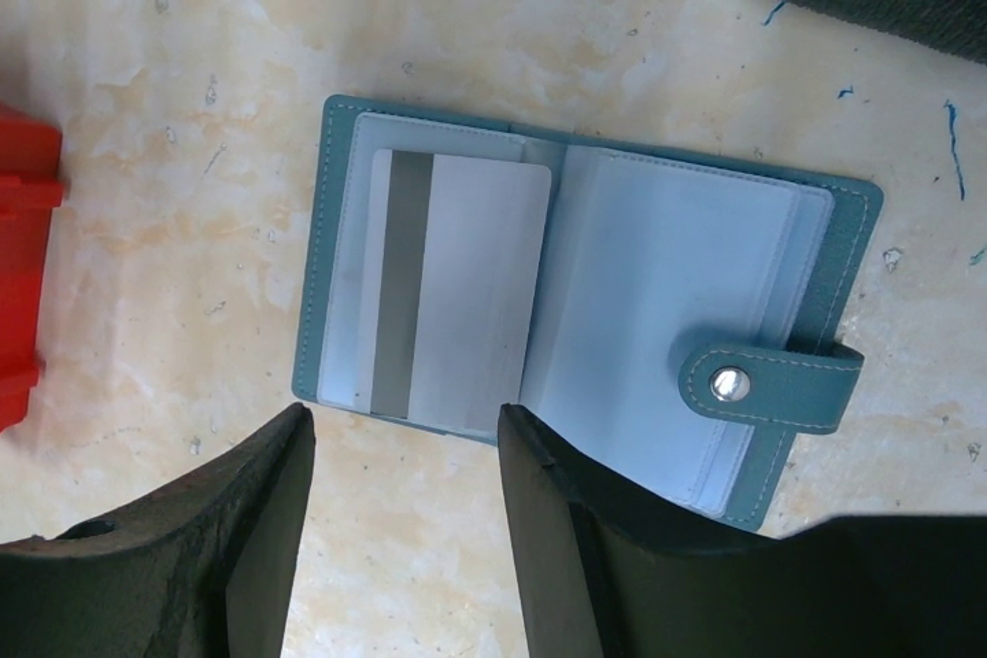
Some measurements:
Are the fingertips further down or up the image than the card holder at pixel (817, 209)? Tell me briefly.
The fingertips are further down in the image.
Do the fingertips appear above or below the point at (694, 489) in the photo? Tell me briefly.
In the photo, the fingertips are above the point at (694, 489).
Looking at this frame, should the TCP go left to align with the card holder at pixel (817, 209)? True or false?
false
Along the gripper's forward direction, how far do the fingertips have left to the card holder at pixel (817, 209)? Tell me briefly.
The card holder at pixel (817, 209): 41 mm.
